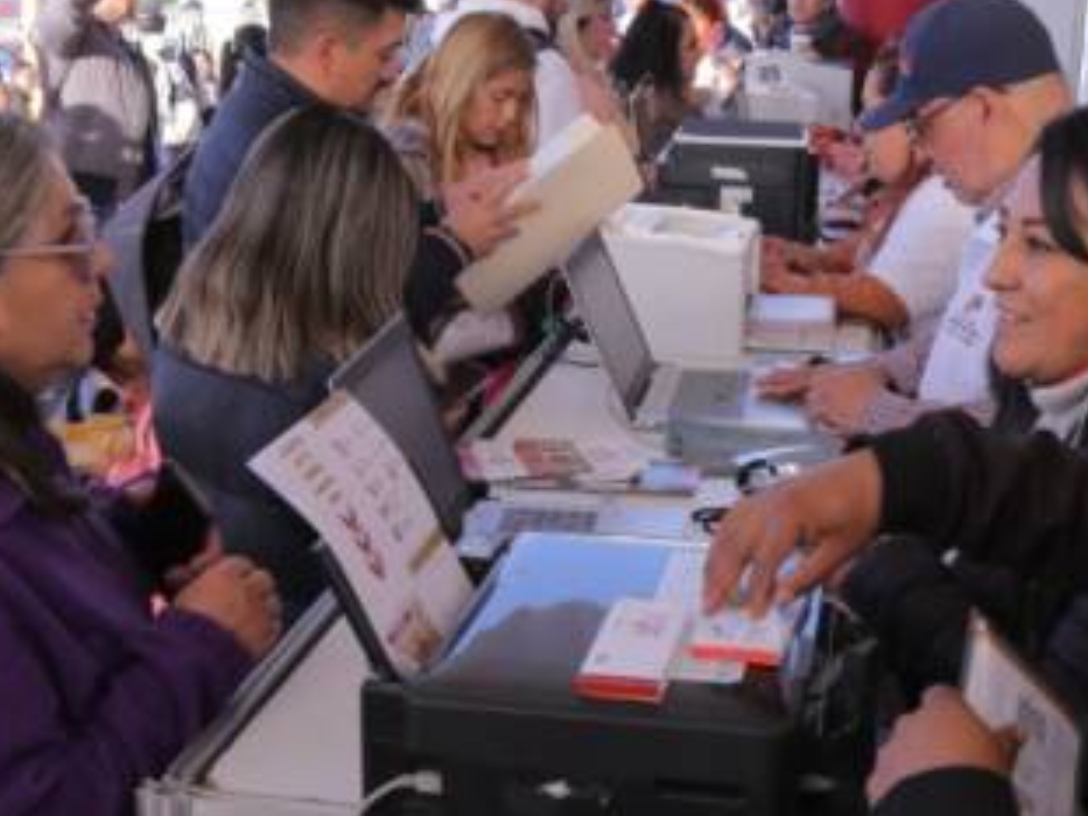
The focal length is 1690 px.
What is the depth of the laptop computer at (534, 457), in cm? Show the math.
Opposite edges: (331, 382), (655, 452)
Actual size ≈ 34.9 cm
Size in the image = √((655 - 331)² + (452 - 382)²) = 331 px
Distance = focal length · actual size / size in the image = 1690 · 34.9 / 331 = 178.2 cm
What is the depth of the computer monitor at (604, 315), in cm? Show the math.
Opposite edges: (577, 249), (644, 405)
Actual size ≈ 30.7 cm
Size in the image = √((644 - 577)² + (405 - 249)²) = 170 px
Distance = focal length · actual size / size in the image = 1690 · 30.7 / 170 = 305.2 cm
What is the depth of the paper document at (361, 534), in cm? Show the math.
Opposite edges: (297, 421), (450, 642)
Actual size ≈ 22.9 cm
Size in the image = √((450 - 297)² + (642 - 421)²) = 269 px
Distance = focal length · actual size / size in the image = 1690 · 22.9 / 269 = 143.9 cm
